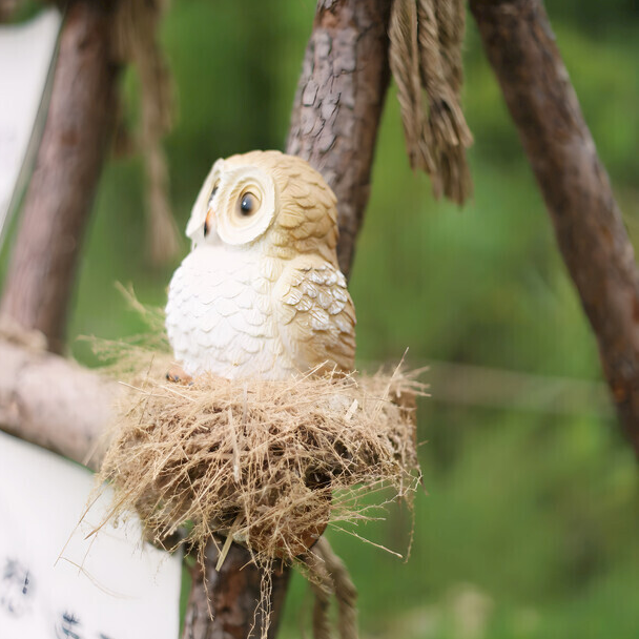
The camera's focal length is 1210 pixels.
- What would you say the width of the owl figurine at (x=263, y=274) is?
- I'd estimate 0.109 metres.
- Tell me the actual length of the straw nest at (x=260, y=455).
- Roughly 0.143 metres at its longest.
